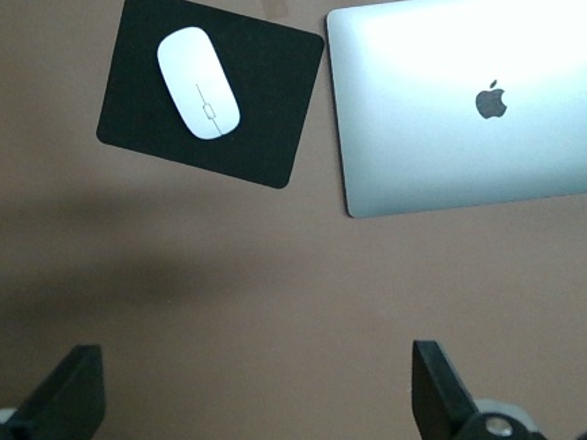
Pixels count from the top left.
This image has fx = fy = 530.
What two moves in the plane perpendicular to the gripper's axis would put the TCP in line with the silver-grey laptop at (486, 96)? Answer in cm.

20.0 centimetres to the right and 8.9 centimetres up

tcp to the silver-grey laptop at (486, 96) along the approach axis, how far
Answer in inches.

Approximately 14.2 inches

